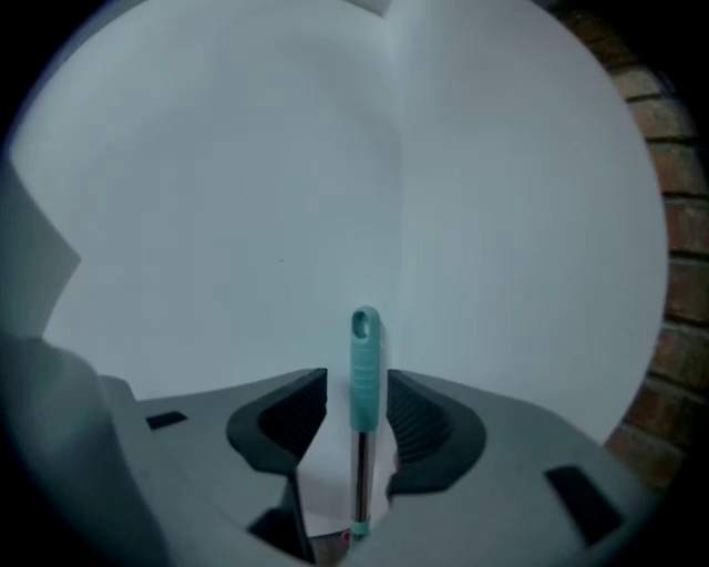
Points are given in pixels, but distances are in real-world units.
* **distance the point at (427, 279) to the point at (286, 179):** 12.3cm
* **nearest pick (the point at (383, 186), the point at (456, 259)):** the point at (456, 259)
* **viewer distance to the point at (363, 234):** 11.9cm
